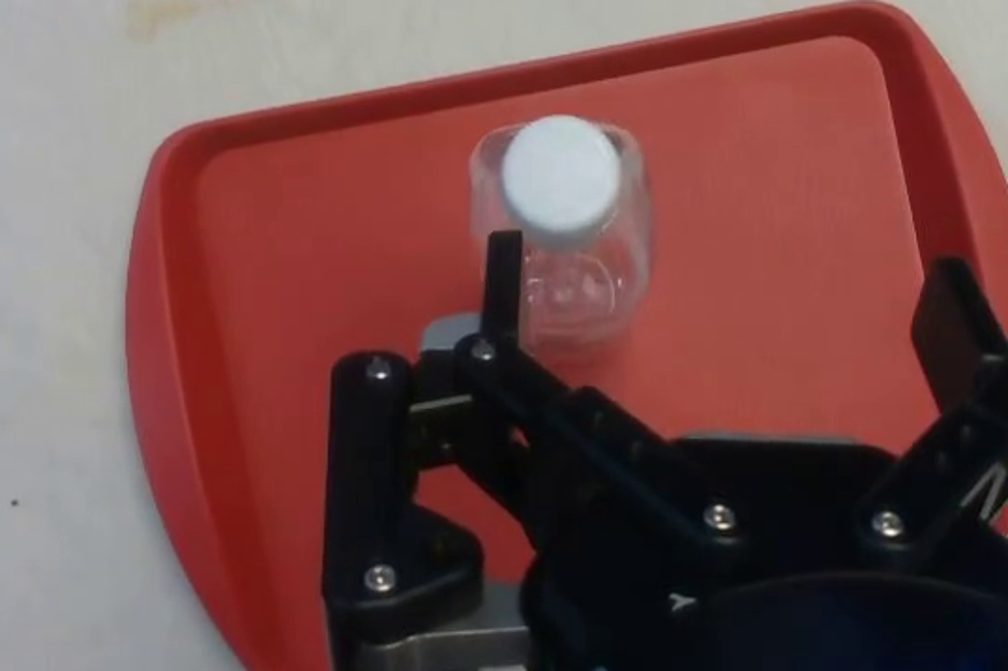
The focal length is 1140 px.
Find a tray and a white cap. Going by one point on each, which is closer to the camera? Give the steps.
Tray: at (821, 162), depth ≈ 53.2 cm
White cap: at (559, 173), depth ≈ 31.0 cm
Compare the depths: 31.0 < 53.2
Answer: white cap
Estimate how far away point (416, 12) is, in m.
0.529
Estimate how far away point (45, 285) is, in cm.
52.3
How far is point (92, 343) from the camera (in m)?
0.522
